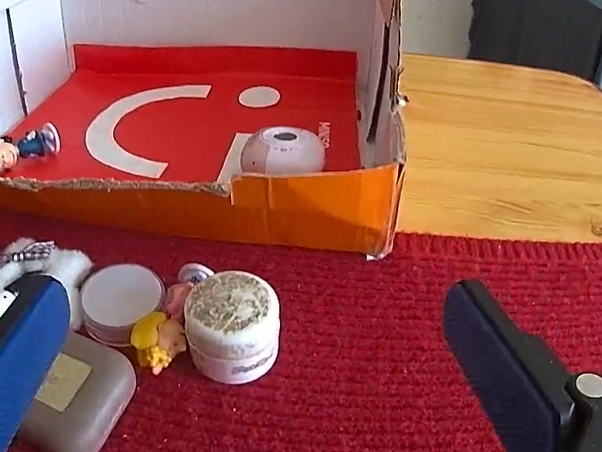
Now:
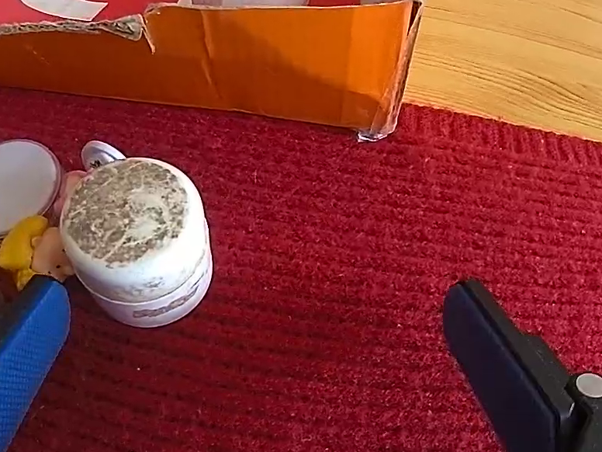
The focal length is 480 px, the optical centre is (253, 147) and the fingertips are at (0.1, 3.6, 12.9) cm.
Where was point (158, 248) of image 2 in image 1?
[255, 322]
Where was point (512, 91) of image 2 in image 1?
[476, 214]
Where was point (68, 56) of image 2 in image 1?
[168, 206]
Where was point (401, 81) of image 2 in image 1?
[394, 216]
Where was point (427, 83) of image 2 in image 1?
[412, 216]
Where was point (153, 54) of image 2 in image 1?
[231, 206]
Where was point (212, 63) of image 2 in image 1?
[270, 212]
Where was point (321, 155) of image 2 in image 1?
[342, 271]
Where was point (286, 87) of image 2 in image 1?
[317, 227]
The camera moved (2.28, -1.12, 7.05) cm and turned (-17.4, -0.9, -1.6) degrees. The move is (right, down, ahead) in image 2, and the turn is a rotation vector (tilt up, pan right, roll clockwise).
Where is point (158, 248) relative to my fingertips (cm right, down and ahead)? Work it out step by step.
In image 1: (255, 322)
Lens distortion: small
Corrected for the turn = (255, 322) rotated by (17.4, 0.9, 1.6) degrees = (260, 169)
Parallax in x = 260 - 158 = 102 px
Pixels from centre = 260 - 253 = 7 px
Depth = (focal length * move right - pixels from centre * move ahead) / parallax = (480 * 2.28 - 7 * 7.05) / 102 = (1094.4 - 49.35) / 102 = 1045.05 / 102 = 10.2 cm
Right of the camera = (x - centre x) * depth / focal length = (158 - 253) * 10.2 / 480 = -2.0 cm
Down from the camera = (y - centre y) * depth / focal length = (248 - 147) * 10.2 / 480 = 2.1 cm
From the fingertips = (right, down, depth) - fingertips = (-2.0, 2.1, 10.2) - (0.1, 3.6, 12.9) = (-2.1, -1.5, -2.7) cm
Between the fingers? no
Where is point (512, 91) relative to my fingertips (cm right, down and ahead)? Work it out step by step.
In image 1: (476, 214)
Lens distortion: too large to triangulate
Depth by eye ~ 18.8 cm
Right of the camera ~ 11.4 cm
Down from the camera ~ -2.5 cm
From the fingertips = (right, down, depth) - fingertips = (11.4, -2.5, 18.8) - (0.1, 3.6, 12.9) = (11.3, -6.1, 5.9) cm
Between the fingers? no
